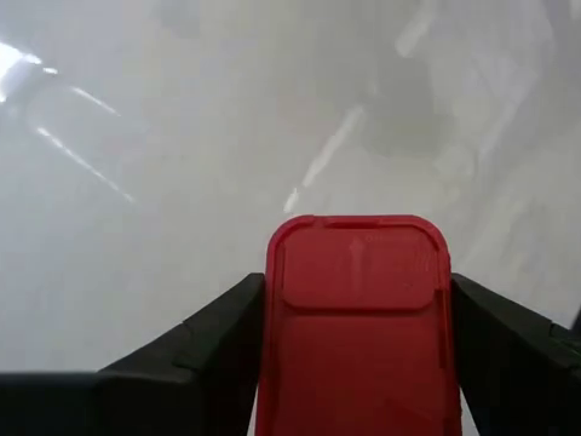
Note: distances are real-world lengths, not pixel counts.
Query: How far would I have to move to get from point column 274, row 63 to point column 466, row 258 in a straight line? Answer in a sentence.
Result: Measured in 3D, the distance from point column 274, row 63 to point column 466, row 258 is 21.0 cm.
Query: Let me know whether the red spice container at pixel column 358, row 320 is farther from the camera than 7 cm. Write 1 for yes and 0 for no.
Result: 1
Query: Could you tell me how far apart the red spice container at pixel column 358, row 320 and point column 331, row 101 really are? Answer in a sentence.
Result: The 3D distance between the red spice container at pixel column 358, row 320 and point column 331, row 101 comes to 24.3 cm.
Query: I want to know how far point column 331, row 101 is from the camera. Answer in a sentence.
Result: Seen from the camera, point column 331, row 101 lies at a depth of 30.4 cm.
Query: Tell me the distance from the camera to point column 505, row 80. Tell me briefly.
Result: Point column 505, row 80 sits 29.6 cm from the camera.
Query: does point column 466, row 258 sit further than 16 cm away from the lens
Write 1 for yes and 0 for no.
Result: 1
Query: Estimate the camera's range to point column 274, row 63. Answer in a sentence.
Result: Point column 274, row 63 appears at a camera distance of 31.5 cm.
